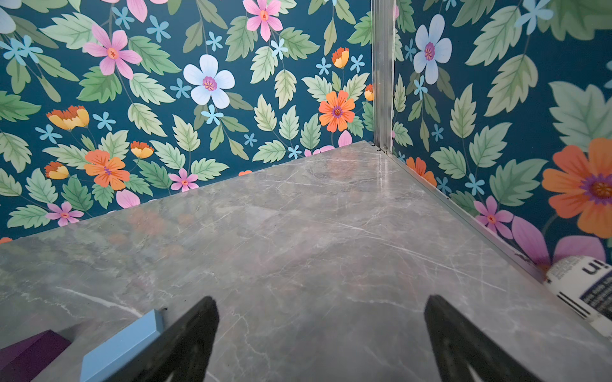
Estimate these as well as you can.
Which way to the blue block from the tool tip, left or right?
left

How far away along the pointing direction is the blue block from the gripper fingertips?
around 5.0cm

